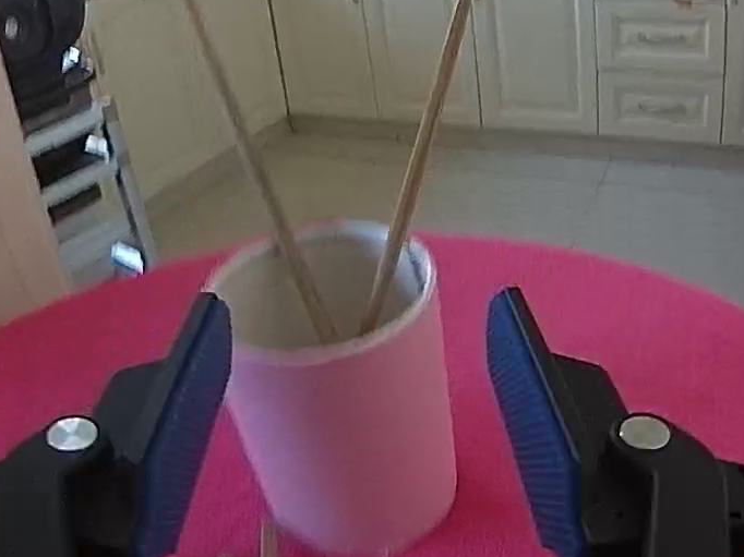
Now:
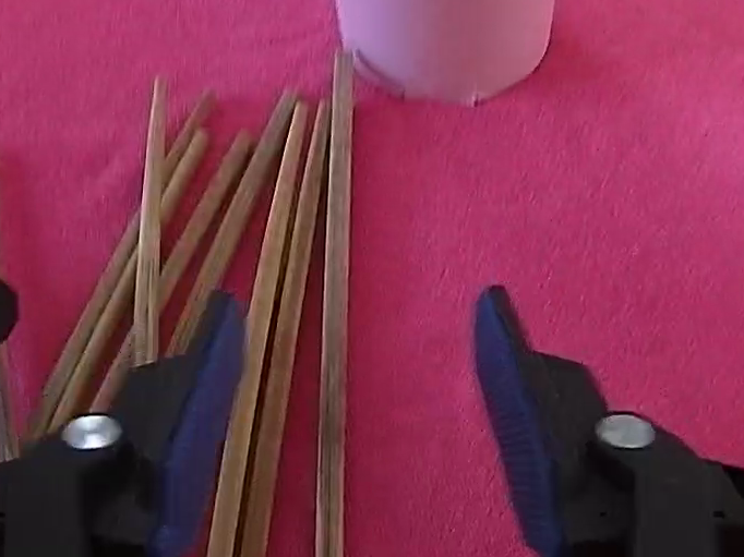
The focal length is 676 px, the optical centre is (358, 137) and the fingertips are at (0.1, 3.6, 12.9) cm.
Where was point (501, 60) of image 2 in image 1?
[411, 516]
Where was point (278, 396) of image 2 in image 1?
out of view
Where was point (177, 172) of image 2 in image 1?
out of view
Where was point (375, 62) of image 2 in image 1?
[298, 535]
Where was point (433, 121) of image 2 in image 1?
out of view
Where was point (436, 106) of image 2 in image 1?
out of view
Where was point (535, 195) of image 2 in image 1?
out of view
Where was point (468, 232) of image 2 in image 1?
out of view
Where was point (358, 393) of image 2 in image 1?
out of view
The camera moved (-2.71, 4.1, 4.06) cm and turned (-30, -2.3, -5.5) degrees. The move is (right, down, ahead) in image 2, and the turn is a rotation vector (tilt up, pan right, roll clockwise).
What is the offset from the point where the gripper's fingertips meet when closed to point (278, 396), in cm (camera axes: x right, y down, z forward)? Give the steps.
Same point in image 1: out of view, so can't triangulate
Estimated depth ≈ 16.4 cm
Right of the camera ≈ -2.1 cm
Down from the camera ≈ 6.7 cm
From the fingertips = (right, down, depth) − fingertips = (-2.1, 6.7, 16.4) − (0.1, 3.6, 12.9) = (-2.2, 3.1, 3.5) cm
If I closed now, would that point be between the fingertips? no
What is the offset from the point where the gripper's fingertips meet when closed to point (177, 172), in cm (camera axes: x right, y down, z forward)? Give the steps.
Same point in image 1: out of view, so can't triangulate
Estimated depth ≈ 21.0 cm
Right of the camera ≈ -5.8 cm
Down from the camera ≈ 1.1 cm
From the fingertips = (right, down, depth) − fingertips = (-5.8, 1.1, 21.0) − (0.1, 3.6, 12.9) = (-5.9, -2.5, 8.1) cm
If I closed now, would that point be between the fingertips? no
